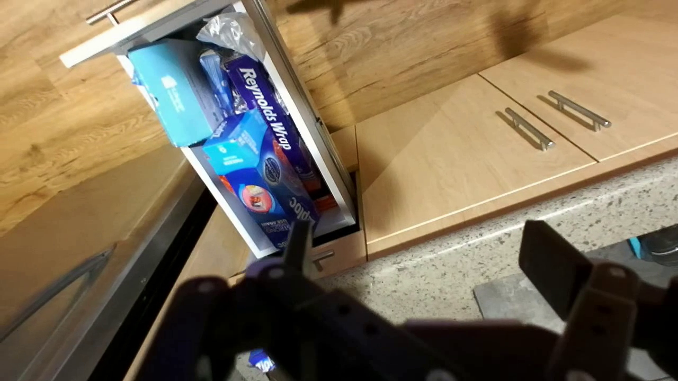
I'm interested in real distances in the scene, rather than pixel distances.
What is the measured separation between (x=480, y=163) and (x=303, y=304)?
0.740 meters

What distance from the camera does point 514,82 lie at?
1034mm

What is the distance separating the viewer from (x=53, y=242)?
0.904 metres

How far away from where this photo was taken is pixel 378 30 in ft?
4.111

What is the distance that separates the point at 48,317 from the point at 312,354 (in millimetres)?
661

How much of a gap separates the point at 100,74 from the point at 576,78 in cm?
142.1

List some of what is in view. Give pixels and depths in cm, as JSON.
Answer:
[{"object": "blue Ziploc carton", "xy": [267, 183], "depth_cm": 72.8}, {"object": "light-blue carton", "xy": [172, 92], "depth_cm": 69.9}]

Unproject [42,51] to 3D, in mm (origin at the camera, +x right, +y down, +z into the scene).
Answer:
(-979, -460, 1272)

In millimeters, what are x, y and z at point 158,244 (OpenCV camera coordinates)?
(-342, 100, 726)

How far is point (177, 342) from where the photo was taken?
8.7 cm

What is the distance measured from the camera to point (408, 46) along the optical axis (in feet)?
4.191

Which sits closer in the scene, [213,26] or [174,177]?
[213,26]

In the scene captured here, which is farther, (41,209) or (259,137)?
(41,209)

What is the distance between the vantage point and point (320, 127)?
2.673 feet

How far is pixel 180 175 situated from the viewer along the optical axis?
94.9cm

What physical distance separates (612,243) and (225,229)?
0.722 m

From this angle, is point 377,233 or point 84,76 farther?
point 84,76

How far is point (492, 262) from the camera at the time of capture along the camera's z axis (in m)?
0.578
